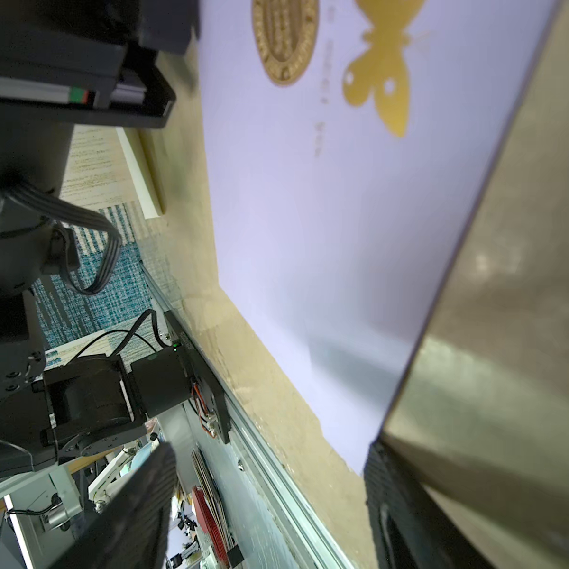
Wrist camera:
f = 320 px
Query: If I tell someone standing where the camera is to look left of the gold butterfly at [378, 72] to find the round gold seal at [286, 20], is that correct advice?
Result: yes
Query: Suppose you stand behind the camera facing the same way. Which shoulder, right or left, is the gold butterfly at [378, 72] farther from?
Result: left
